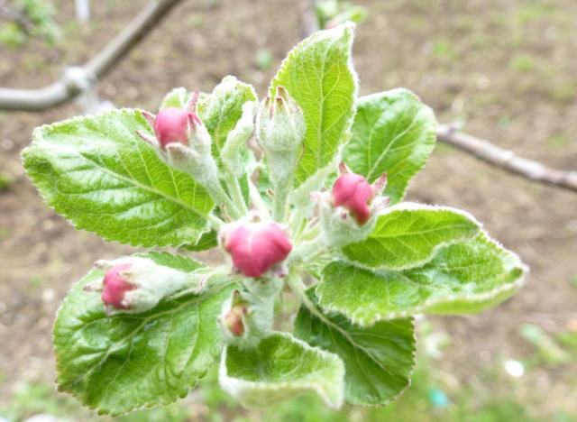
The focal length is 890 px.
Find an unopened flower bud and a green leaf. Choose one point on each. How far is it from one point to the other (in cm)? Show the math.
Unopened flower bud: at (138, 283), depth ~ 14.5 cm
Green leaf: at (425, 283), depth ~ 14.2 cm
Offset in the image plane ~ 4.6 cm
Depth offset = 14.5 - 14.2 = 0.3 cm
Straight-line distance = sqrt(offset in the image plane**2 + depth offset**2) = sqrt(4.6**2 + 0.3**2) = 4.6 cm
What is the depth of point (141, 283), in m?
0.15
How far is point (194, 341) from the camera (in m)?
0.16
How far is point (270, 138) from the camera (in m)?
0.14
